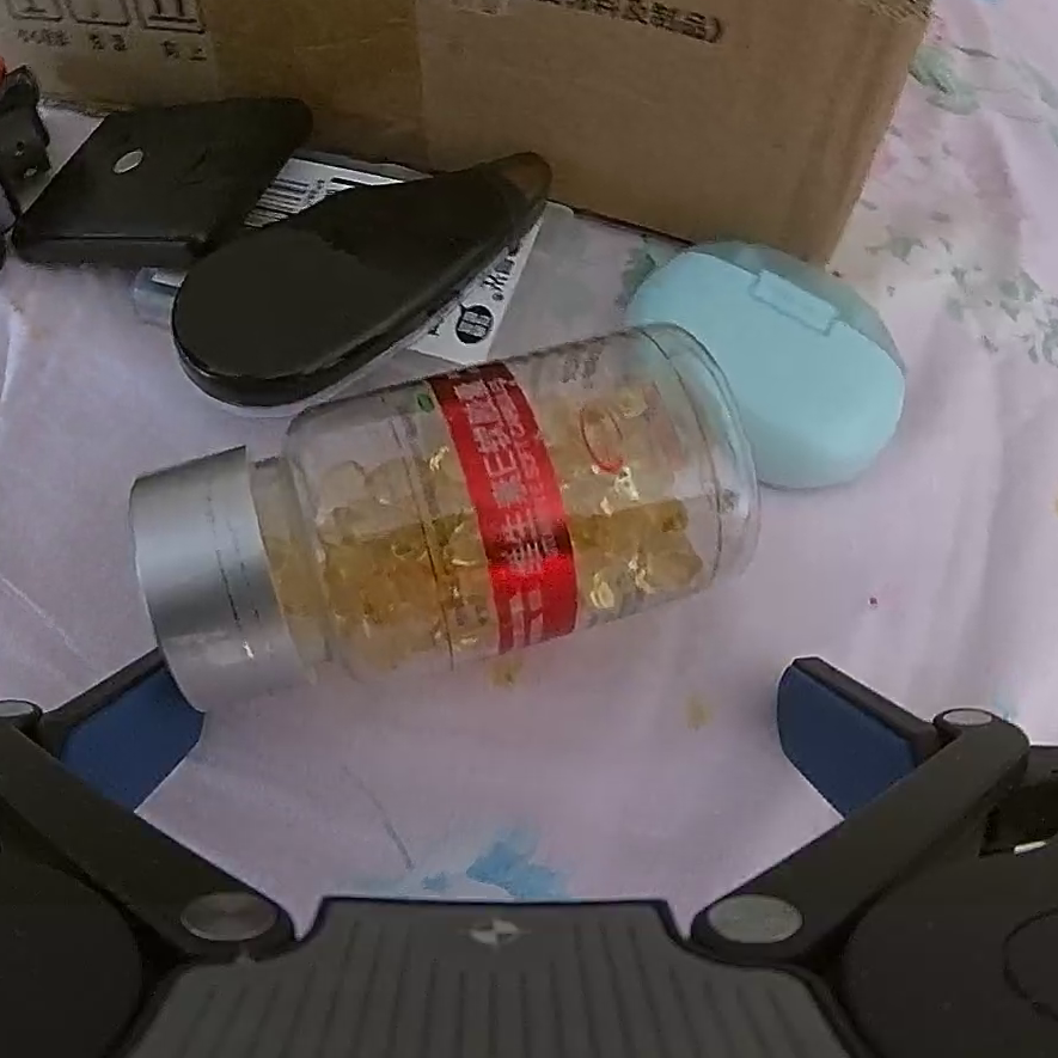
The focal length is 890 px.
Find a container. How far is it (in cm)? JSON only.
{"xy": [474, 515], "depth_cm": 12.0}
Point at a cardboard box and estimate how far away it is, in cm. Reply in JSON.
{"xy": [699, 89], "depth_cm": 15.9}
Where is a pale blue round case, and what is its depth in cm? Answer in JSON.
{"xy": [806, 353], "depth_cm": 16.3}
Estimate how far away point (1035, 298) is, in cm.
20.1
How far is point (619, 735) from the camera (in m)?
0.15
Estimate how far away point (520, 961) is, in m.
0.05
